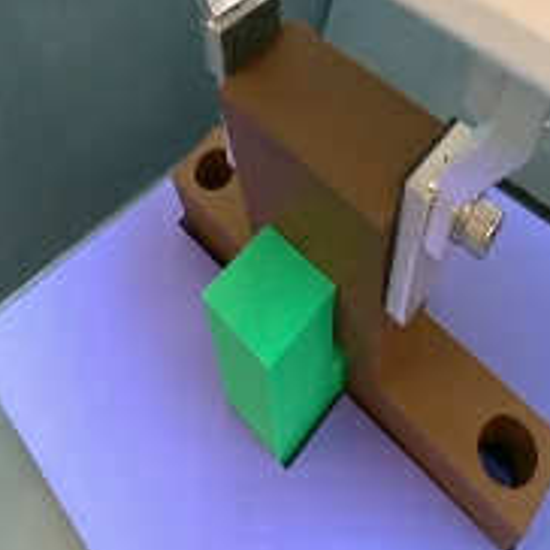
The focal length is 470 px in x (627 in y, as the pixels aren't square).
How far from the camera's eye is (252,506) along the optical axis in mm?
168

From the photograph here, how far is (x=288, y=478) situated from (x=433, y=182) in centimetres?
10.3

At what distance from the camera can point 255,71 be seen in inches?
5.52

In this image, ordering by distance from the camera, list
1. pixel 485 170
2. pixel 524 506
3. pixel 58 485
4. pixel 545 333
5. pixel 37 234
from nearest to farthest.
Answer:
pixel 485 170, pixel 524 506, pixel 58 485, pixel 545 333, pixel 37 234

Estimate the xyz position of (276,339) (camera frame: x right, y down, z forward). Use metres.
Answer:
(0.001, 0.015, 0.140)

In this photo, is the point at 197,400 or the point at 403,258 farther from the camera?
the point at 197,400

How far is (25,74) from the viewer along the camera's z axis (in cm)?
26.7

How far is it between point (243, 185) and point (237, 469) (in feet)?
0.258

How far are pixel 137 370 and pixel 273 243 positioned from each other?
0.258 ft

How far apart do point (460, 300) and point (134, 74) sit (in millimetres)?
226

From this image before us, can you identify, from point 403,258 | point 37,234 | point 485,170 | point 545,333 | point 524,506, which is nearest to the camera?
point 485,170

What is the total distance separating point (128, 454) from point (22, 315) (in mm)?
75

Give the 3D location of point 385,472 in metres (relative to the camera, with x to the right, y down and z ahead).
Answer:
(0.042, 0.056, 0.173)

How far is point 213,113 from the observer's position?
0.358m

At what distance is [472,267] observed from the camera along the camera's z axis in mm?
224

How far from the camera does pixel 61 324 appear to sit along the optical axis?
20.9 centimetres

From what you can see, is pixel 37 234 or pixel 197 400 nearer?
pixel 197 400

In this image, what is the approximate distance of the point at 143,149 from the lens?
1.072 feet

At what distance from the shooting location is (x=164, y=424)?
0.607 feet

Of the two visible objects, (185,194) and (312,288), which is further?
(185,194)

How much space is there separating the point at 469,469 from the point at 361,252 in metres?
0.076

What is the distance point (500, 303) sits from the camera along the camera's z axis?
21.3 centimetres

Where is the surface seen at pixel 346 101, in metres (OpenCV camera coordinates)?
(0.020, -0.036, 0.130)
